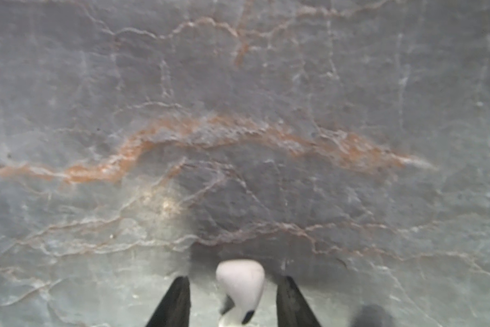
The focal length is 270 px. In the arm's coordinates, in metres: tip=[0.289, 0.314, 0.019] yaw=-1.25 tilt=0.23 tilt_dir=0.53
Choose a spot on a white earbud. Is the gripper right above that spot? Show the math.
White earbud: at (240, 274)
Where the gripper would land: (232, 289)
Error right in the image ≈ 0.003 m
Error up in the image ≈ 0.004 m
Image right, in the arm's axes = (cos(yaw), sin(yaw)) = (cos(-1.25), sin(-1.25)) = (0.315, -0.949)
Image up, in the arm's axes = (-sin(yaw), cos(yaw)) = (0.949, 0.315)
Move = error right × image right + error up × image up = 0.003 × (0.315, -0.949) + 0.004 × (0.949, 0.315) = (0.005, -0.002) m
New position = tip + move = (0.289, 0.314) + (0.005, -0.002) = (0.294, 0.312) m
Distance to move = √(0.005² + (-0.002)²) = 0.005 m
Lined up (within 0.02 m)? 0.005 < 0.02, so yes
